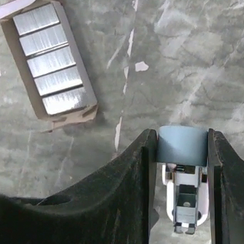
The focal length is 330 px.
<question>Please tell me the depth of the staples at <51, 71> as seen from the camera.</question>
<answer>roughly 22.9 centimeters</answer>
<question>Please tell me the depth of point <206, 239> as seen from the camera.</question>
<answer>roughly 23.1 centimeters</answer>
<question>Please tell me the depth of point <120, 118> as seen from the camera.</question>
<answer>roughly 22.6 centimeters</answer>
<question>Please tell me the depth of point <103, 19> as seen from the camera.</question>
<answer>roughly 20.8 centimeters</answer>
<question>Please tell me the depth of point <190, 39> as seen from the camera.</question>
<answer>roughly 18.9 centimeters</answer>
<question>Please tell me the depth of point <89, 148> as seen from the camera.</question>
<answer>roughly 24.4 centimeters</answer>
